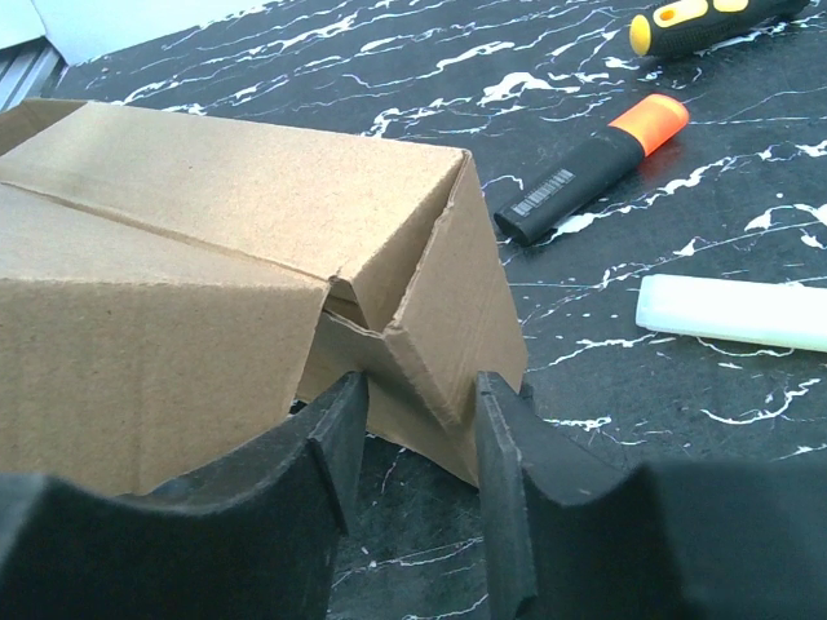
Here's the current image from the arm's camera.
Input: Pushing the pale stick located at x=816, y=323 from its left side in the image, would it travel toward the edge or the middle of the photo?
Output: the edge
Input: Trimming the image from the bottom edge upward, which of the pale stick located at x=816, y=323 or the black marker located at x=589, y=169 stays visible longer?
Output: the black marker
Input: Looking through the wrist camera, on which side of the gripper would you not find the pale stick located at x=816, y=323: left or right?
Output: left
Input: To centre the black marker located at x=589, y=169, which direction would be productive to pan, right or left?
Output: right
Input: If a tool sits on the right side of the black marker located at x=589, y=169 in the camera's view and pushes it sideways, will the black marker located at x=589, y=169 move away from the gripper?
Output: no
